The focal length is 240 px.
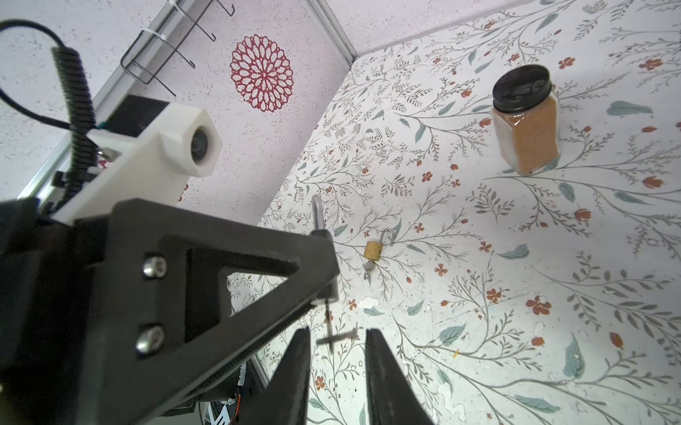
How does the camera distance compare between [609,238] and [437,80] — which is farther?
[437,80]

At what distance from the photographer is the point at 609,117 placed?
251mm

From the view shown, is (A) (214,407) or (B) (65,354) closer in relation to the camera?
(B) (65,354)

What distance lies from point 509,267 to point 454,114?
9.47 inches

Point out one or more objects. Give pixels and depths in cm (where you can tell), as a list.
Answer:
- table [552,301]: 21.6 cm
- brass lock [372,250]: 35.3 cm
- key [335,338]
- jar [527,125]: 22.4 cm

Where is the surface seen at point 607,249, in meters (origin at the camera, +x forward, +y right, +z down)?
(0.209, 0.237, 0.036)

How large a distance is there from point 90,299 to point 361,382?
0.297 metres

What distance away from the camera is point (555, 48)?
324mm

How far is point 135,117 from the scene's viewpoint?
127mm

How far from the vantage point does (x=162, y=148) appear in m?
0.126

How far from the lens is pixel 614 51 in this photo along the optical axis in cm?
27.6

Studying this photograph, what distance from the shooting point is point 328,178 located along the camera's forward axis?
20.51 inches

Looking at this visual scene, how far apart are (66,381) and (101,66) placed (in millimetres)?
611

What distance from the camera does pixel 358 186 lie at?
449 millimetres

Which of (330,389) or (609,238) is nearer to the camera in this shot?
(609,238)

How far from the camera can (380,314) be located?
31.2 cm

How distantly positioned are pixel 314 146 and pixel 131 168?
0.528 metres

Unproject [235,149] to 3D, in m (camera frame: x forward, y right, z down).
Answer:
(0.630, -0.273, -0.143)
